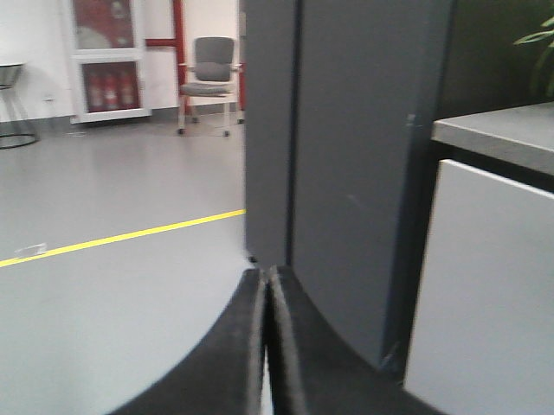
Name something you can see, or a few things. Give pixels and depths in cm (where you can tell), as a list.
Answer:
- chair (210, 73)
- dark pillar (346, 156): 115.2 cm

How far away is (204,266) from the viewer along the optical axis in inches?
75.20

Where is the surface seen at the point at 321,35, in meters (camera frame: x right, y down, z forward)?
(0.156, -0.421, 1.165)

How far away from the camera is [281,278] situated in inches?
4.22

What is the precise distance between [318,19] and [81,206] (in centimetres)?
192.9

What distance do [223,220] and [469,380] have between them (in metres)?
1.603

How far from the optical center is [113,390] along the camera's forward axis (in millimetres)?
1278

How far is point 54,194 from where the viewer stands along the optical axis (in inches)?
106.73

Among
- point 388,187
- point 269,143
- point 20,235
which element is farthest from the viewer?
point 20,235

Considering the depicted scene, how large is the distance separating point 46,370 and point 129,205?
4.312 ft

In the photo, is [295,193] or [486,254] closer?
[486,254]

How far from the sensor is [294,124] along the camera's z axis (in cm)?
136.6

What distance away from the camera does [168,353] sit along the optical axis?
1.416m

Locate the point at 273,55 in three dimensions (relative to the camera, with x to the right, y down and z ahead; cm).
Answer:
(2.9, -44.6, 141.6)

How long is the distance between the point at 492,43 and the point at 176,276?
143.4cm

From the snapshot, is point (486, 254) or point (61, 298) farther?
point (61, 298)

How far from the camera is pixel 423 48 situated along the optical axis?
0.876 meters

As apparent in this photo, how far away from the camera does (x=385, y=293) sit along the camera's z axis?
110.1 cm
